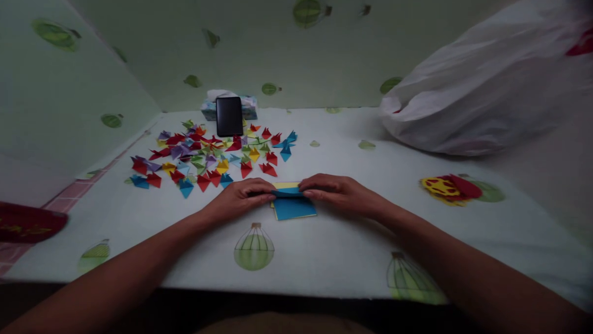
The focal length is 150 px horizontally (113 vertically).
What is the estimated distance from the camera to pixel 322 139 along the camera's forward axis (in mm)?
453

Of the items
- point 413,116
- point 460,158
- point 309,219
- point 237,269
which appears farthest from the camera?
point 460,158

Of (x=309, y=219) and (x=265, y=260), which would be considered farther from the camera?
(x=309, y=219)

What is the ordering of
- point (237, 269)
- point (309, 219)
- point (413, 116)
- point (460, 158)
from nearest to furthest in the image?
1. point (237, 269)
2. point (309, 219)
3. point (413, 116)
4. point (460, 158)

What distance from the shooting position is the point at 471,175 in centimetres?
39.5

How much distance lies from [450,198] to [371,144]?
21.1 centimetres

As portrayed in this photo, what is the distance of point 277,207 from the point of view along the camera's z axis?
28.1 cm

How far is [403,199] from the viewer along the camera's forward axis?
0.335m

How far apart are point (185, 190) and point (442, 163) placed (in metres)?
0.579

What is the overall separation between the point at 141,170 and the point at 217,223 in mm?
281

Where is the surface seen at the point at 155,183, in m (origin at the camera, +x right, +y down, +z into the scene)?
(-0.317, 0.050, 0.296)

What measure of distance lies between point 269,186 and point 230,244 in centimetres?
13.8

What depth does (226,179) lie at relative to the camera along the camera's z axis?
31.5 centimetres

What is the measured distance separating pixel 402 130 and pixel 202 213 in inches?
19.95

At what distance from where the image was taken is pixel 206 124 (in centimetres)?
48.8

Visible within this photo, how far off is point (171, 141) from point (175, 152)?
6.4cm

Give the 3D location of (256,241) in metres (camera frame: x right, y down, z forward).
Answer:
(-0.067, 0.161, 0.241)

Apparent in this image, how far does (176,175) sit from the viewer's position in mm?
313

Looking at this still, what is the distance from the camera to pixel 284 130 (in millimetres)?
481

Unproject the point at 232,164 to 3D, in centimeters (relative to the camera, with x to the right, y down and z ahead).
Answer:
(-15.8, -0.7, 35.4)

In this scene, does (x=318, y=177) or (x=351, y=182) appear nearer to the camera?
(x=351, y=182)

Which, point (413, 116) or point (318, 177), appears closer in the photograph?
point (318, 177)

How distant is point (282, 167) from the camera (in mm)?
362
